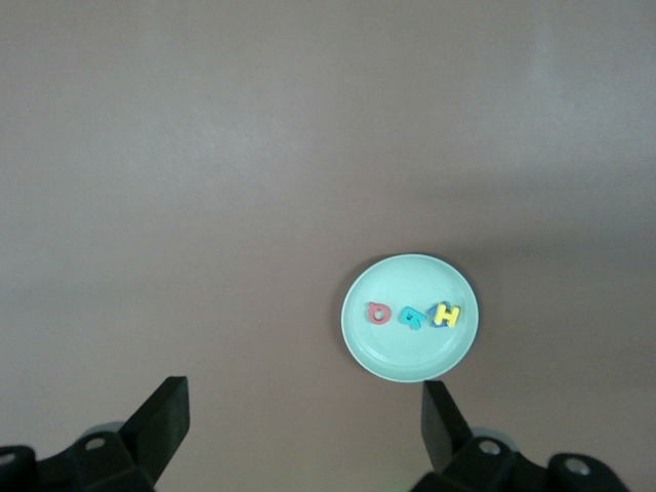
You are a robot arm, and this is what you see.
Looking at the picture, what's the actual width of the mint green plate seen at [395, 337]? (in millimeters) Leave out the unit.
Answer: 199
